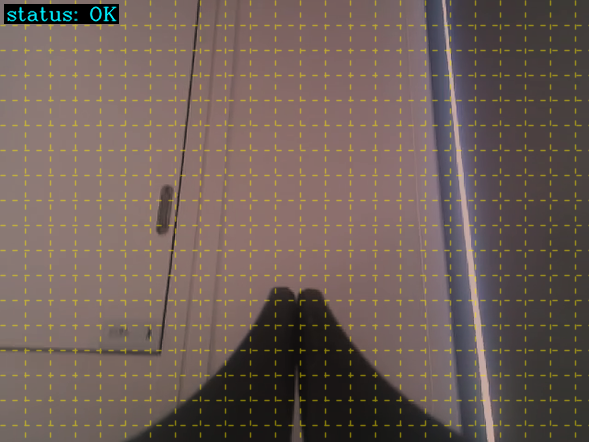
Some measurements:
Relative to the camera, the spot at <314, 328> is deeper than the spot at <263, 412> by 3 cm.
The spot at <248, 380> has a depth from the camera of 7 cm.
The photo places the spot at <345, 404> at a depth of 7 cm.
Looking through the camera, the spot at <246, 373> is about 8 cm away.
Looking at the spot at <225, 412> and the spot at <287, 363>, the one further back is the spot at <287, 363>.
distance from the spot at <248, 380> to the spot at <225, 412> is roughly 1 cm
